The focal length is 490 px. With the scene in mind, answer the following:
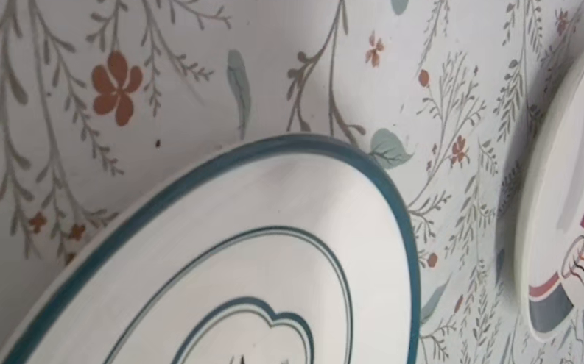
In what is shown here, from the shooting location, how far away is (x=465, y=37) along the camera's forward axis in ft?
0.753

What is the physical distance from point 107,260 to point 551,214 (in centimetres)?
32.5

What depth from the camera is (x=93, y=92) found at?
0.097 m

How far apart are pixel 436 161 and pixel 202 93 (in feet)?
0.453

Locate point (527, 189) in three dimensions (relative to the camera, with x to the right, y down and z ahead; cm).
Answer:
(11.4, 0.2, 30.2)

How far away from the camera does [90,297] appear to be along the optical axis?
0.318ft

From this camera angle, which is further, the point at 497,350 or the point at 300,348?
the point at 497,350

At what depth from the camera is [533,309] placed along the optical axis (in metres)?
0.353

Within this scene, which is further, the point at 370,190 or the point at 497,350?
the point at 497,350

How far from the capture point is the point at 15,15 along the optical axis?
0.080 meters

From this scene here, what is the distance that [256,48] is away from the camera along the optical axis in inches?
5.25

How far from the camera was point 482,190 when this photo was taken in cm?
28.3

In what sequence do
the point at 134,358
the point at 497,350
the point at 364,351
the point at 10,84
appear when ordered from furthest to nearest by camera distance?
the point at 497,350
the point at 364,351
the point at 134,358
the point at 10,84

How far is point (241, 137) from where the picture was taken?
13.6 cm

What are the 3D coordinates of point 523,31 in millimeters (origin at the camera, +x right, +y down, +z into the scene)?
(103, -68, 274)

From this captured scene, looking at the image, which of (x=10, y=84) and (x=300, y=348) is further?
(x=300, y=348)

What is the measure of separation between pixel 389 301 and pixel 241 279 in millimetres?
82

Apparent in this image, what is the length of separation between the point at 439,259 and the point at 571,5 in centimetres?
15.6

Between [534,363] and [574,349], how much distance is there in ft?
0.388

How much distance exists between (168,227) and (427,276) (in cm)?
17.2

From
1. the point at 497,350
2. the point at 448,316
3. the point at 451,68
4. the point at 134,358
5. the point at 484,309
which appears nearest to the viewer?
the point at 134,358

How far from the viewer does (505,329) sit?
36.9cm

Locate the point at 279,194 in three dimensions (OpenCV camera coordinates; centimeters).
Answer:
(-0.5, 0.3, 13.7)
